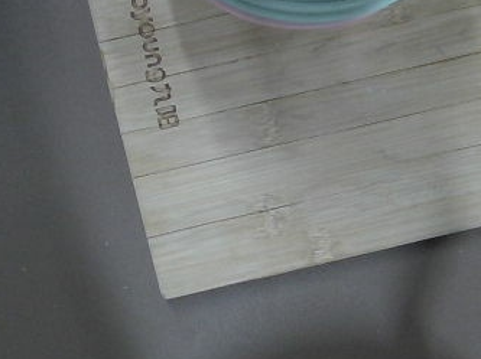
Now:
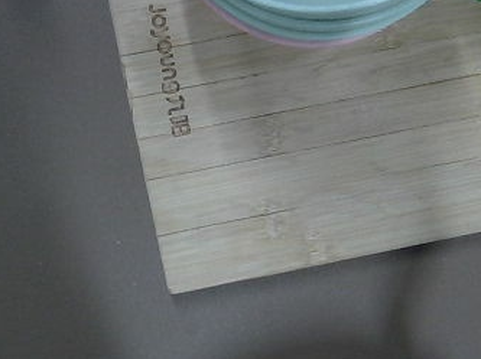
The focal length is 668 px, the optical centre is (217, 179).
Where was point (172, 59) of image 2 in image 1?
[156, 44]
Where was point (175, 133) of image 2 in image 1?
[162, 125]
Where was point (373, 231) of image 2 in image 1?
[382, 225]
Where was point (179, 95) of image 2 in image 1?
[165, 84]
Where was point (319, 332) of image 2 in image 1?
[327, 333]
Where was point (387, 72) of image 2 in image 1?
[395, 50]
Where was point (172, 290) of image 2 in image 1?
[166, 295]
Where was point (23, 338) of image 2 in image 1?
[10, 348]
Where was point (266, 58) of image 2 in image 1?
[260, 39]
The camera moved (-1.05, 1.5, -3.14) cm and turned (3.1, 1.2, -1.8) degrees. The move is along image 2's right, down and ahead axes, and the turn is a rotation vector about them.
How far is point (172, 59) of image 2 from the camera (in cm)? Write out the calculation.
Match in image 1: (156, 44)
Lens distortion: small
Corrected for the turn = (156, 44) rotated by (-3.1, -1.2, 1.8) degrees = (146, 79)
Disparity in x = 146 − 172 = -26 px
Pixels from centre = 146 − 217 = -71 px
Depth = (focal length × move right − pixels from centre × move ahead) / disparity = (668 × (-1.05) − (-71) × (-3.14)) / (-26) = (-701.4 − 222.94) / (-26) = -924.34 / (-26) = 35.6 cm
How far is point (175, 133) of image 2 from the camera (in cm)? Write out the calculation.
Match in image 1: (162, 125)
Lens distortion: small
Corrected for the turn = (162, 125) rotated by (-3.1, -1.2, 1.8) degrees = (149, 159)
Disparity in x = 149 − 175 = -26 px
Pixels from centre = 149 − 217 = -68 px
Depth = (focal length × move right − pixels from centre × move ahead) / disparity = (668 × (-1.05) − (-68) × (-3.14)) / (-26) = (-701.4 − 213.52) / (-26) = -914.92 / (-26) = 35.2 cm
